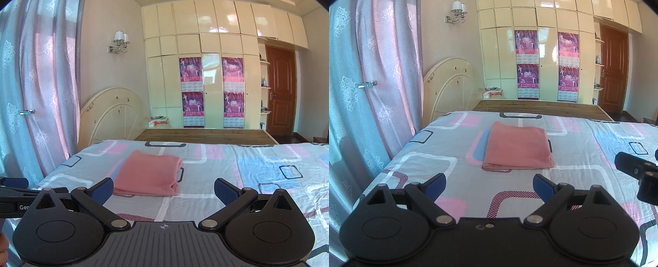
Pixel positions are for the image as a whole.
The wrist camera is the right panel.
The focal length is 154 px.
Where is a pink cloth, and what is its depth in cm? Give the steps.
Pixel: (517, 146)
Edge pixels: (487, 143), (551, 153)
Apparent size = √((551 − 487)² + (153 − 143)²) = 65 px
Real size ≈ 25.9 cm
Distance = focal length × real size ÷ apparent size = 154 × 25.9 ÷ 65 = 61.4 cm
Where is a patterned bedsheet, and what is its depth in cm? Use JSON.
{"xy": [453, 164], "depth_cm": 56.6}
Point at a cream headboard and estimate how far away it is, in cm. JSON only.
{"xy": [450, 86], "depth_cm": 144.9}
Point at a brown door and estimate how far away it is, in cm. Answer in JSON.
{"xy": [612, 73], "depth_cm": 235.5}
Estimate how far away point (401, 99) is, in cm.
69.6
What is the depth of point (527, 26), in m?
2.023
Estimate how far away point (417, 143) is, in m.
0.678
